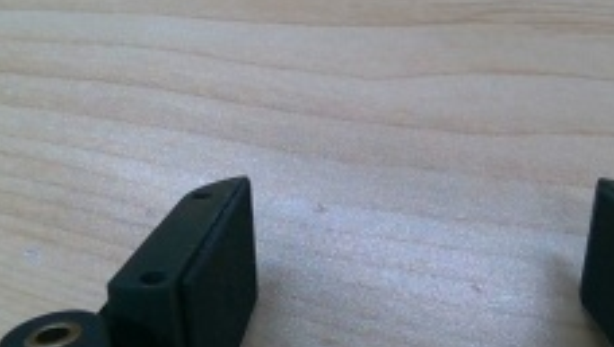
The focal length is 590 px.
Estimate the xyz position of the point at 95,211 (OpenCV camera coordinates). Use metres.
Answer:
(-0.041, 0.008, 0.121)

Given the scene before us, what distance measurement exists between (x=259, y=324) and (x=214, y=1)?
0.273 feet

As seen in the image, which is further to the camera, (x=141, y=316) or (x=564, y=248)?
(x=564, y=248)

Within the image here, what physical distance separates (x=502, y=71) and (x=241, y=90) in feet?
0.195

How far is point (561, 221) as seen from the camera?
0.364 ft

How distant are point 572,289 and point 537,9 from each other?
0.073 meters

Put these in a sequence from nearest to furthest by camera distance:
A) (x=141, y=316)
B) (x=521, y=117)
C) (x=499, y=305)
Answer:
(x=141, y=316) < (x=499, y=305) < (x=521, y=117)

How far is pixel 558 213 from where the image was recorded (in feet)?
0.367

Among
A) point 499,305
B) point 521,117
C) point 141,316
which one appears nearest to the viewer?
point 141,316

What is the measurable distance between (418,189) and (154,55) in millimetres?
69

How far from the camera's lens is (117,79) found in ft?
0.455

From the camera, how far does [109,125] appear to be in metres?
0.132

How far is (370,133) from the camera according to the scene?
4.94 inches

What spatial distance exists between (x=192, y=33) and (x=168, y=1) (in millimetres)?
13

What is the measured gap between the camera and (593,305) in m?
0.098

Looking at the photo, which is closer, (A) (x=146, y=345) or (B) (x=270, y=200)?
(A) (x=146, y=345)

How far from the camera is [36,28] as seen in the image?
5.88 inches

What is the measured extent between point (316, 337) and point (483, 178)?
0.047 meters

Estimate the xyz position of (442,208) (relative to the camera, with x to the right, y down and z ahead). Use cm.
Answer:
(2.7, 0.7, 11.5)

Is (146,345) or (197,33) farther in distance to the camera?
(197,33)

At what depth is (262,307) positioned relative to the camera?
107mm

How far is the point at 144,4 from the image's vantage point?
5.93 inches

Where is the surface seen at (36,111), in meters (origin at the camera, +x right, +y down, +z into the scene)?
(-0.058, -0.013, 0.136)
